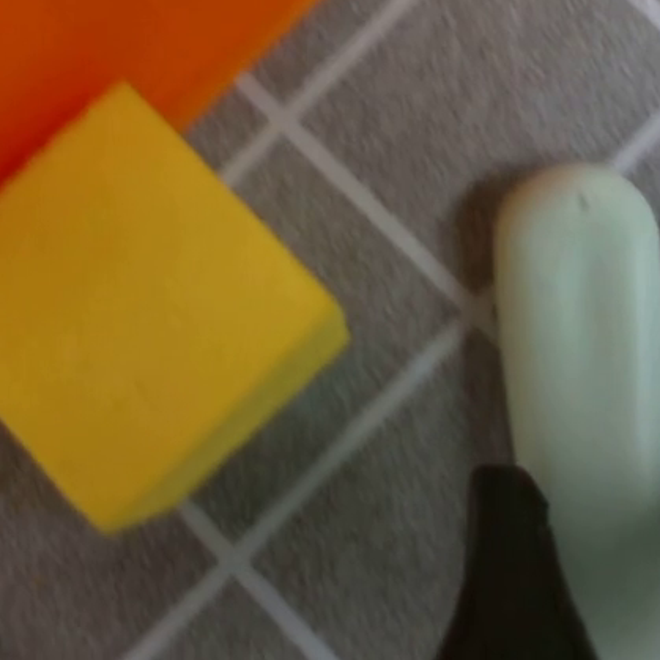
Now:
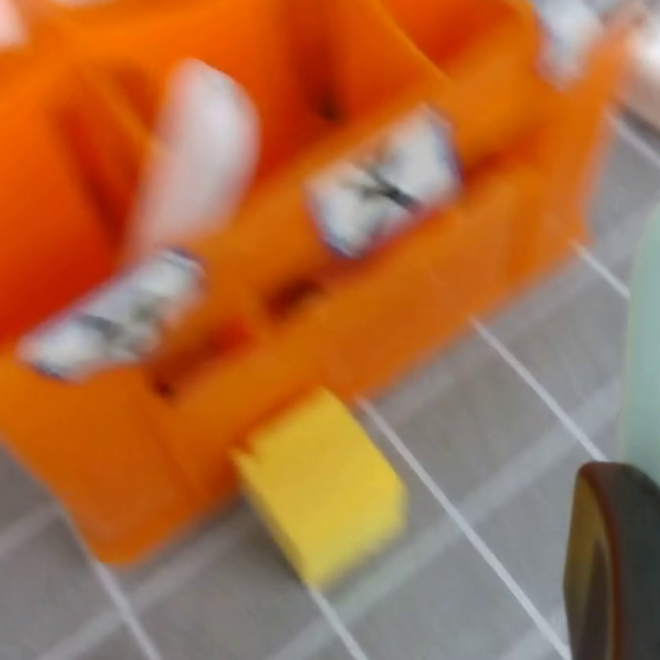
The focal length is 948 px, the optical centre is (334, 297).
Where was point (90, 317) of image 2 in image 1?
out of view
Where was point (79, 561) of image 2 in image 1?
out of view
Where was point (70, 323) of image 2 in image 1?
out of view
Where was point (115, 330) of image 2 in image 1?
out of view
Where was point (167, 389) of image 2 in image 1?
out of view
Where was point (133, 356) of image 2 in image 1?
out of view
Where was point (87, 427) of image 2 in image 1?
out of view
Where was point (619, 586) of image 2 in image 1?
on the gripper
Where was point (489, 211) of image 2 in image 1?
out of view
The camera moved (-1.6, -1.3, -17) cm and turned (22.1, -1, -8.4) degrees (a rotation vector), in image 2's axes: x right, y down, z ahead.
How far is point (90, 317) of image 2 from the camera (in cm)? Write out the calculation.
Match in image 1: out of view, so can't triangulate
Estimated depth ≈ 18.7 cm
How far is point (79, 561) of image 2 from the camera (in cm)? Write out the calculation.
Match in image 1: out of view, so can't triangulate
Estimated depth ≈ 29.6 cm
